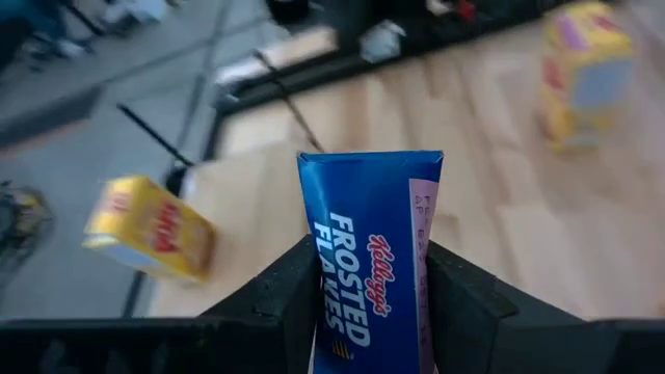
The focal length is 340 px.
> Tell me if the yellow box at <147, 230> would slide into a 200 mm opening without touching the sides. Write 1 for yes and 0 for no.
1
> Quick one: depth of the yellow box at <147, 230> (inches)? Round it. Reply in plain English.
From where the picture was taken, the yellow box at <147, 230> is about 13 in away.
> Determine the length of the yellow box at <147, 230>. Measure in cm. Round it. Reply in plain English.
Based on the photo, the length of the yellow box at <147, 230> is estimated at 13 cm.
